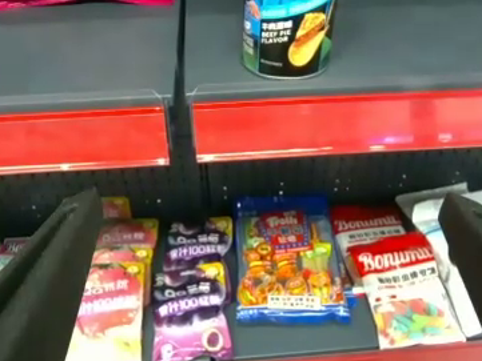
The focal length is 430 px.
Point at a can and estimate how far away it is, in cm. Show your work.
Position in the image: (290, 4)
Opposite edges: (244, 27), (333, 29)
Size in pixels = √((333 - 244)² + (29 - 27)²) = 89 px
Real size ≈ 6.0 cm
Depth = focal length · real size / size in pixels = 430 · 6.0 / 89 = 29.0 cm
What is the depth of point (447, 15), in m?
0.374
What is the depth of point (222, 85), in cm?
29.4
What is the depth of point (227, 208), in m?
0.771
